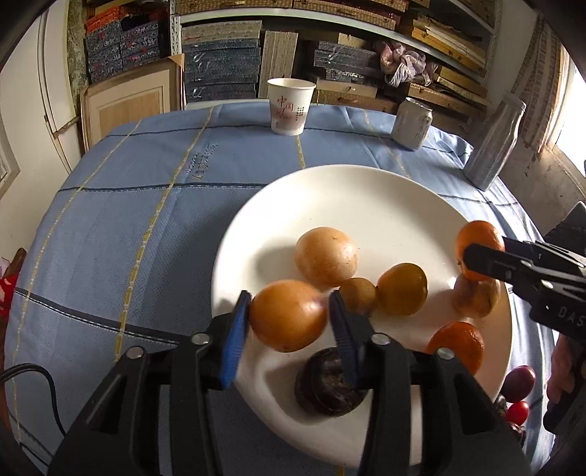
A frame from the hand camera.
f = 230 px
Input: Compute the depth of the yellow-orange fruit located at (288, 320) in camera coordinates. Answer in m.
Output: Approximately 0.096 meters.
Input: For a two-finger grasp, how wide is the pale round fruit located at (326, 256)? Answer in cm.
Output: Approximately 4.2 centimeters.
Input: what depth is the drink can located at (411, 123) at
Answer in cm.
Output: Approximately 31.0 centimeters.
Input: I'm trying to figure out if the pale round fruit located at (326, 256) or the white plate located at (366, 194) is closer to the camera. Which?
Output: The pale round fruit.
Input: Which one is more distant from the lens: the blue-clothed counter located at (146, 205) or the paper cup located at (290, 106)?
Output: The paper cup.
